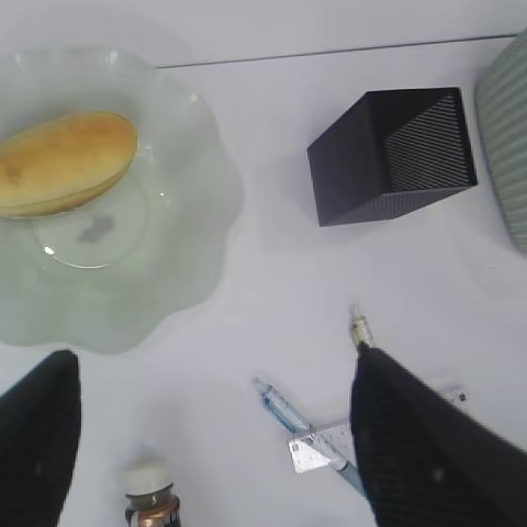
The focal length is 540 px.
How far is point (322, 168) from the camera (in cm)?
44.1
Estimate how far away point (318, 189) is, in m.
0.453
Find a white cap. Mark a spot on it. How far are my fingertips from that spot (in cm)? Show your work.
Where the fingertips would meet: at (217, 387), depth ≈ 12.0 cm
White cap: at (146, 477), depth ≈ 36.1 cm
Ahead = object depth − fingertip depth = 36.1 − 12.0 = 24.1 cm
Right of the fingertips ≈ -4.3 cm
Down from the fingertips ≈ 12.3 cm
Distance = √(ahead² + right² + down²) = √(24.1² + (-4.3)² + 12.3²) = 27.4 cm
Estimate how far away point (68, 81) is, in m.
0.392
